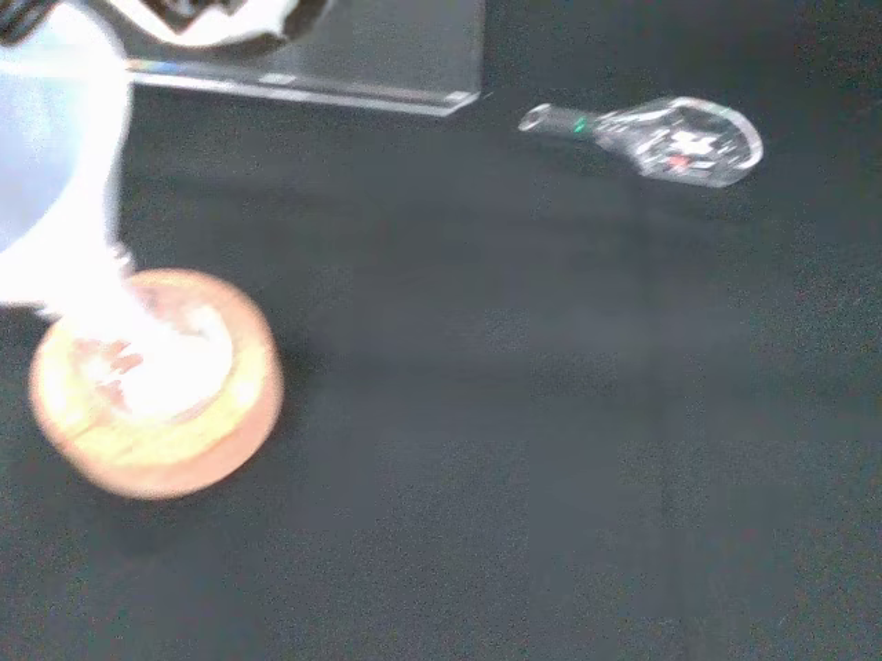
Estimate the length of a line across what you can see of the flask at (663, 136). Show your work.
True span ≈ 11.3 cm
Edges: (523, 117), (763, 151)
Apparent span = √((763 − 523)² + (151 − 117)²) = 242 px
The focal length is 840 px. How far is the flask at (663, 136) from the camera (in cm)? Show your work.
Depth = focal length × true span ÷ apparent span = 840 × 11.3 ÷ 242 = 39.2 cm
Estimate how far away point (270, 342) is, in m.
0.338
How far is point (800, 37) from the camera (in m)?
0.454
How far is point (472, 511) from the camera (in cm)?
31.1
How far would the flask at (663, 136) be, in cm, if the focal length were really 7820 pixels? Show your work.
Depth = focal length × true span ÷ apparent span = 7820 × 11.3 ÷ 242 = 365.1 cm
